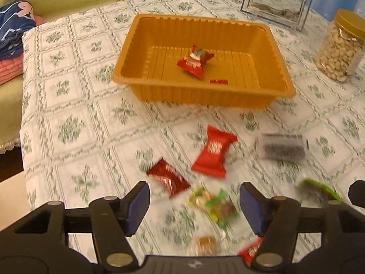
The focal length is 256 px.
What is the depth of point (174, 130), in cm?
37.5
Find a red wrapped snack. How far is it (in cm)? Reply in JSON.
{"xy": [195, 61], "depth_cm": 44.0}
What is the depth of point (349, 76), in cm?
49.2
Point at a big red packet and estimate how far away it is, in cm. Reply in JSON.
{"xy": [214, 150], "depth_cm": 32.9}
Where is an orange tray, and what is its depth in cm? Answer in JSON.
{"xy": [147, 59], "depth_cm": 47.6}
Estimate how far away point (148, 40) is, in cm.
48.9
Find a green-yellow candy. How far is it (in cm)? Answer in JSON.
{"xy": [215, 206], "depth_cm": 28.5}
